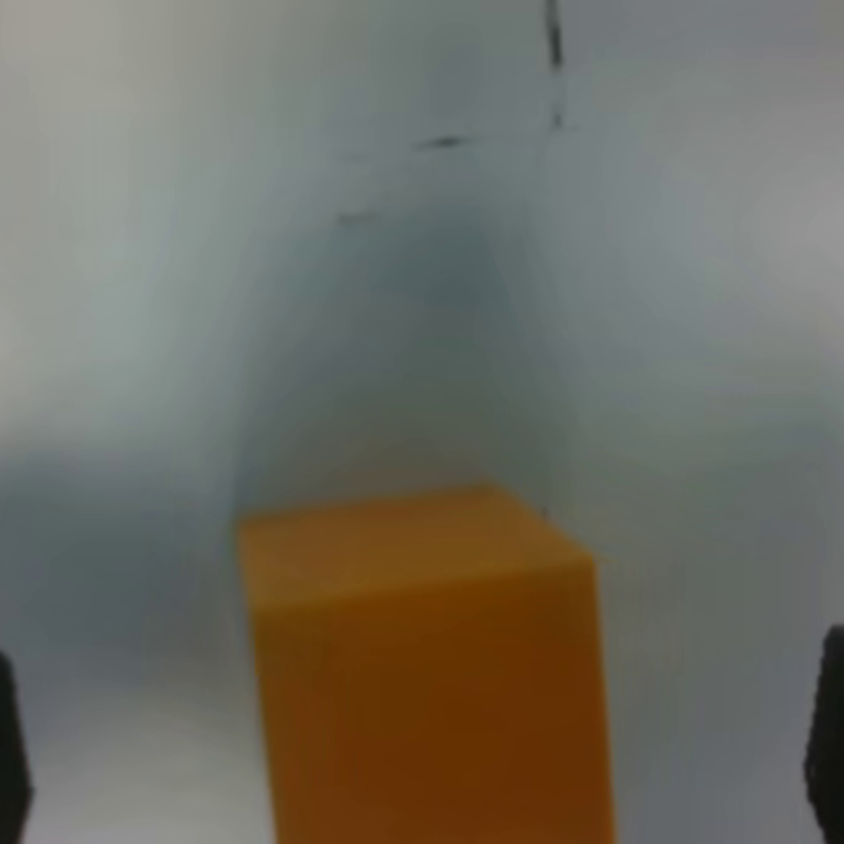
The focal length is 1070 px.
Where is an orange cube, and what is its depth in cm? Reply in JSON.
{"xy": [428, 649], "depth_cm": 11.4}
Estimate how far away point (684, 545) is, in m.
0.16
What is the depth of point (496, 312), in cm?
14.9
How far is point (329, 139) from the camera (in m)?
0.14
